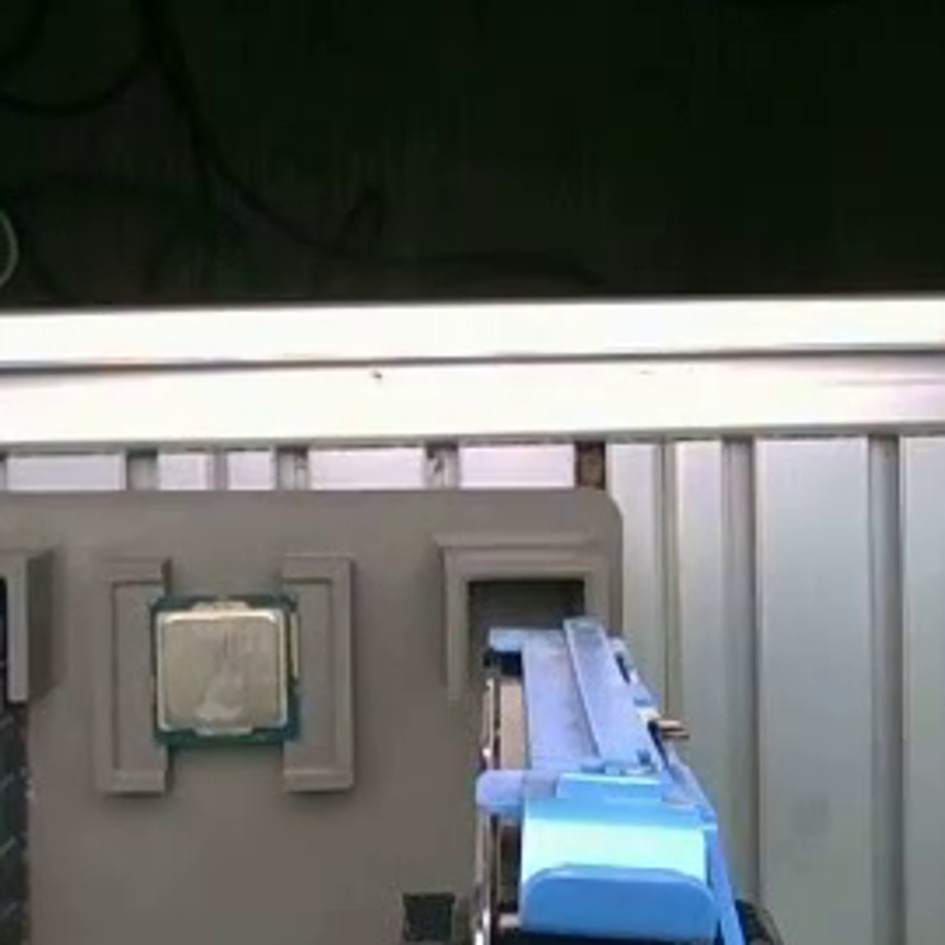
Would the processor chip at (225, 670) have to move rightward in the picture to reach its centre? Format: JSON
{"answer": "yes"}

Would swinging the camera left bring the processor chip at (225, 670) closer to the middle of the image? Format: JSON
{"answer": "yes"}

